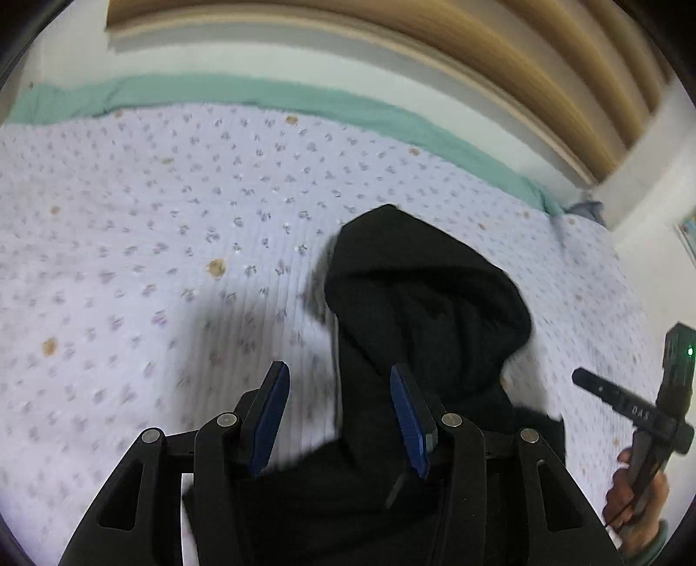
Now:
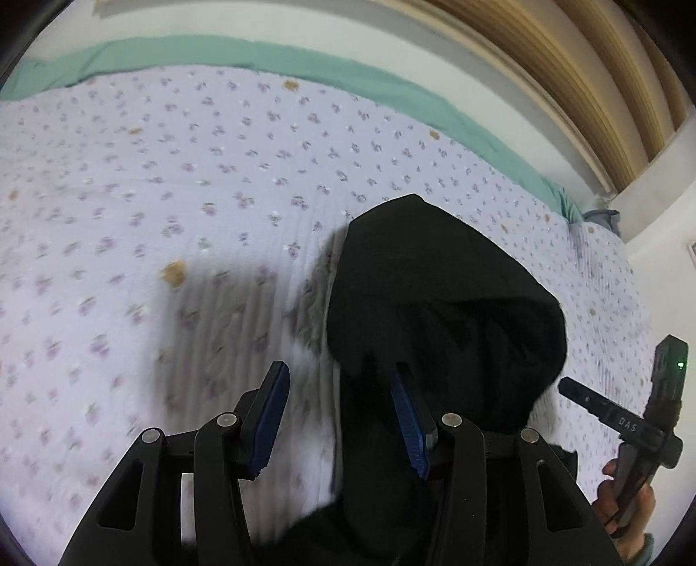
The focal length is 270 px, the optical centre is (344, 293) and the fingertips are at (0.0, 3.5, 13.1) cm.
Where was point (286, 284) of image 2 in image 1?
[297, 274]
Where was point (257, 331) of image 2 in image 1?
[278, 307]
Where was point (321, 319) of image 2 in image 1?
[323, 299]
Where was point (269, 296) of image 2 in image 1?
[285, 283]
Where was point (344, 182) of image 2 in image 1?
[338, 198]
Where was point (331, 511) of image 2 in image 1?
[334, 446]
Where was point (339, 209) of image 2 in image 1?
[335, 219]
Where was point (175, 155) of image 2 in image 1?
[205, 181]
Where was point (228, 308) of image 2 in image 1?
[257, 291]
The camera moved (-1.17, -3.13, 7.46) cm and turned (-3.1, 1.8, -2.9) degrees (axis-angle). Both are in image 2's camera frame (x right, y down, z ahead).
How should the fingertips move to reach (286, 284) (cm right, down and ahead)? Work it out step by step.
In image 1: (297, 274)
Lens distortion: small
Corrected for the turn = (297, 274) rotated by (3.1, -1.8, 2.9) degrees = (289, 256)
Shift in y = 256 - 284 = -28 px
Pixels from centre = 256 - 293 = -37 px
Depth = (focal length * move down - pixels from centre * move ahead) / shift = (270 * (-3.13) - (-37) * 7.46) / (-28) = (-845.1 - (-276.02)) / (-28) = -569.08 / (-28) = 20.3 cm
Right of the camera = (x - centre x) * depth / focal length = (286 - 344) * 20.3 / 270 = -4.4 cm
Down from the camera = (y - centre y) * depth / focal length = (284 - 293) * 20.3 / 270 = -0.7 cm
Offset = (right, down, depth) - fingertips = (-4.4, -0.7, 20.3) - (0.0, 3.5, 13.1) = (-4.4, -4.2, 7.2) cm
If I closed now, would that point be between the fingertips? no
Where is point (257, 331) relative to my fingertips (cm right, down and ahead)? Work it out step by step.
In image 1: (278, 307)
Lens distortion: small
Corrected for the turn = (278, 307) rotated by (3.1, -1.8, 2.9) degrees = (269, 289)
Shift in y = 289 - 331 = -42 px
Pixels from centre = 289 - 293 = -4 px
Depth = (focal length * move down - pixels from centre * move ahead) / shift = (270 * (-3.13) - (-4) * 7.46) / (-42) = (-845.1 - (-29.84)) / (-42) = -815.26 / (-42) = 19.4 cm
Right of the camera: about -6.6 cm
Down from the camera: about 2.9 cm
Offset = (right, down, depth) - fingertips = (-6.6, 2.9, 19.4) - (0.0, 3.5, 13.1) = (-6.6, -0.6, 6.3) cm
If I closed now, would that point be between the fingertips? no
